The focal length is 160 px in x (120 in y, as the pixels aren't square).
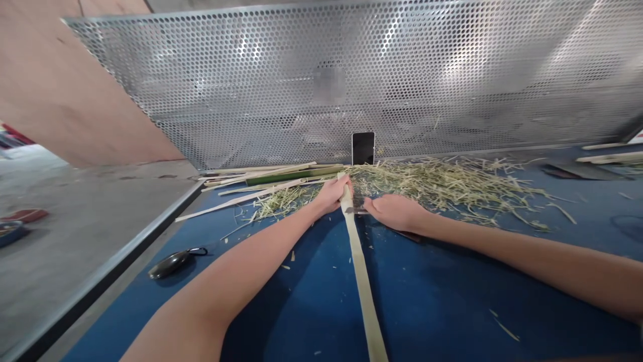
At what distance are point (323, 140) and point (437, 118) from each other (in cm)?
57.4

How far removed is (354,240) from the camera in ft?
0.94

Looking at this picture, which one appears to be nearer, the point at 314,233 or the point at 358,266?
the point at 358,266

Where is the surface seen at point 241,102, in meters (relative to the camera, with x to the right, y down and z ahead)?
(-0.279, -0.380, 0.569)

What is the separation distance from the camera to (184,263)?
0.29m

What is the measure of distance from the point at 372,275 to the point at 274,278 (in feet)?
0.54

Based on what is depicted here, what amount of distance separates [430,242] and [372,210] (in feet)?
0.42

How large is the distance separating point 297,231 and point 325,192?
12.7cm

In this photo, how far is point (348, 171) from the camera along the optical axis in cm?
55.7

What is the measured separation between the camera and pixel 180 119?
1.651 ft

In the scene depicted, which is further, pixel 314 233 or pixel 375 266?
pixel 314 233

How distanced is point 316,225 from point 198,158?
1.892ft

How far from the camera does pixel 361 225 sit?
1.156ft

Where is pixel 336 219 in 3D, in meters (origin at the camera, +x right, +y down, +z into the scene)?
(0.043, 0.121, 0.370)

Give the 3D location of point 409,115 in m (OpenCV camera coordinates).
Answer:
(0.434, -0.412, 0.738)

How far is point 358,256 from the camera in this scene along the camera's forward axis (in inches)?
10.30

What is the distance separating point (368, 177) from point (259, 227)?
38.4 cm

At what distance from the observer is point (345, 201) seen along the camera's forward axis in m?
0.36

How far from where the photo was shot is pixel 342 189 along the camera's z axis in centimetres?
38.4

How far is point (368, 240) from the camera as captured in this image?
12.41 inches
